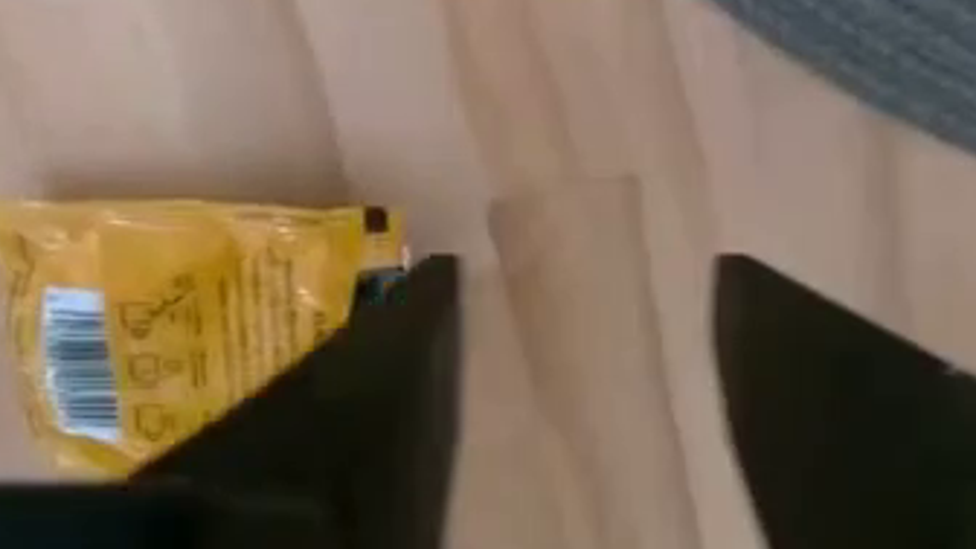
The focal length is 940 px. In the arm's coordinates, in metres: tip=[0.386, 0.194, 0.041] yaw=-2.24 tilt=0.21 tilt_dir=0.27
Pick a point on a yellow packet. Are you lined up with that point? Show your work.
Yellow packet: pixel (172, 291)
Going straight down, the gripper lands at: (620, 188)
Error right in the picture ≈ -0.076 m
Error up in the picture ≈ -0.018 m
Picture right, in the arm's axes = (cos(yaw), sin(yaw)) = (cos(-2.24), sin(-2.24)) = (-0.620, -0.784)
Picture up, in the arm's axes = (-sin(yaw), cos(yaw)) = (0.784, -0.620)
Move = error right × picture right + error up × picture up = -0.076 × (-0.620, -0.784) + (-0.018) × (0.784, -0.620) = (0.033, 0.071) m
Goal = tip + move = (0.386, 0.194) + (0.033, 0.071) = (0.419, 0.265) m
Distance to move = √(0.033² + 0.071²) = 0.078 m
Lined up (within 0.02 m)? 0.078 ≥ 0.02, so no
